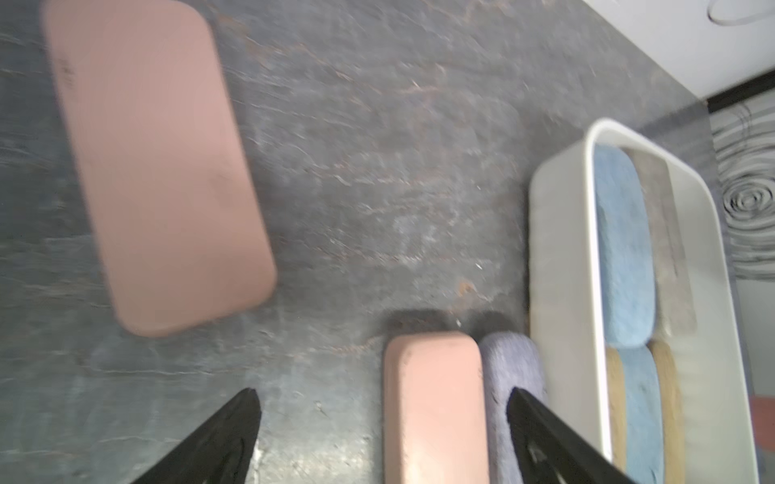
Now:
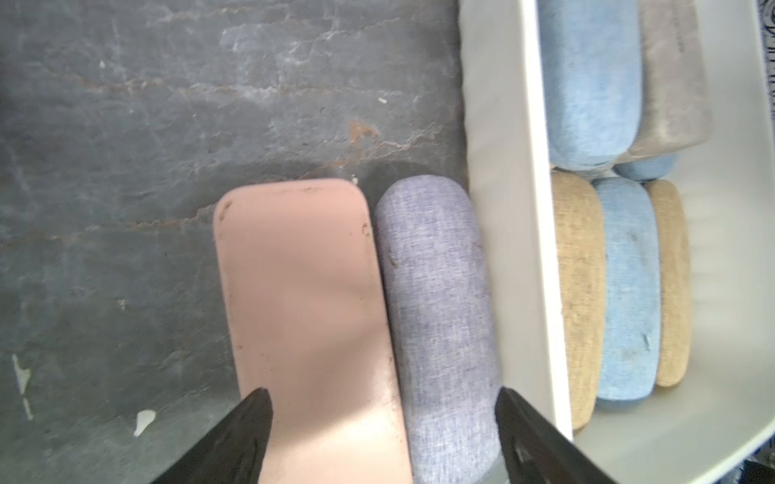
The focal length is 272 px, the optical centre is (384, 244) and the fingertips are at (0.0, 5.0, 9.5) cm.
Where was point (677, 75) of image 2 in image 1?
[675, 292]
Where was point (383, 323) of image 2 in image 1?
[485, 445]
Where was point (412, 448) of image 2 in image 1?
out of view
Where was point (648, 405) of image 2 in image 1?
out of view
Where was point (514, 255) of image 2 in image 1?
[575, 408]
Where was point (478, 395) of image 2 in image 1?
out of view
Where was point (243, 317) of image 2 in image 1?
[411, 434]
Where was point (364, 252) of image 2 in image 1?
[478, 390]
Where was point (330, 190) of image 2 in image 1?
[462, 345]
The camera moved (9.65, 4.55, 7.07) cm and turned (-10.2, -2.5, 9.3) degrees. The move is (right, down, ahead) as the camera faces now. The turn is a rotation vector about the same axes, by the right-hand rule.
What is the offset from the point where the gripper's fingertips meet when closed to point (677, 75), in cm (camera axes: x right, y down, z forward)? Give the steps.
Same point in image 1: (675, 292)
Lens distortion: small, but non-square pixels can throw off triangulation
Depth by eye ≈ 15.5 cm
Right of the camera ≈ 16.8 cm
Down from the camera ≈ -9.1 cm
From the fingertips = (right, down, depth) - fingertips = (16.8, -9.1, 15.5) - (0.0, 5.0, 9.5) = (16.8, -14.1, 6.0) cm
Is that point where the fingertips would close? no
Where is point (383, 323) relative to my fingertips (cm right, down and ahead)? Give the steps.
Same point in image 1: (485, 445)
Lens distortion: small
Corrected for the turn = (485, 445) rotated by (10.2, 2.5, -9.3) degrees = (513, 364)
Disparity in x = 513 - 383 = 130 px
Pixels from centre = 513 - 384 = 129 px
Depth = (focal length · move right - pixels from centre · move ahead) / disparity = (272 · 9.65 - 129 · 7.07) / 130 = (2624.8 - 912.03) / 130 = 1712.77 / 130 = 13.2 cm
Right of the camera ≈ -0.1 cm
Down from the camera ≈ 3.6 cm
From the fingertips = (right, down, depth) - fingertips = (-0.1, 3.6, 13.2) - (0.0, 5.0, 9.5) = (-0.1, -1.4, 3.7) cm
Is that point where the fingertips would close? no
